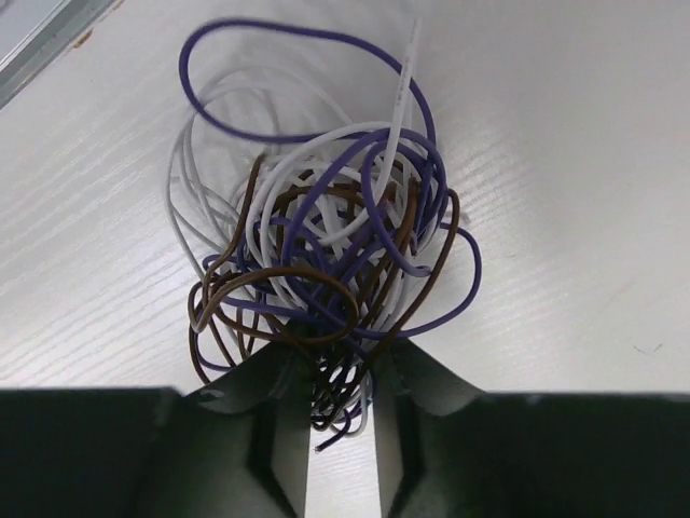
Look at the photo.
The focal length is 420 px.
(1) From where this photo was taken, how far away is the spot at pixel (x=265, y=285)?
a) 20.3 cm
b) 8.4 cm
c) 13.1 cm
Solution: c
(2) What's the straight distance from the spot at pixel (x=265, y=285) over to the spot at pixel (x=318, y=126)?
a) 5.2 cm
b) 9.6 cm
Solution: a
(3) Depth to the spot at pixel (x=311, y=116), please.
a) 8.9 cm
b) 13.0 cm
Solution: b
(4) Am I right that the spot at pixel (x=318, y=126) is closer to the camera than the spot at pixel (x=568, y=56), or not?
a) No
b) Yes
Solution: a
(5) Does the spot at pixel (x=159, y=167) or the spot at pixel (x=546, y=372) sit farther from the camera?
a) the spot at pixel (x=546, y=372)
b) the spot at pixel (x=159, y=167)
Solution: a
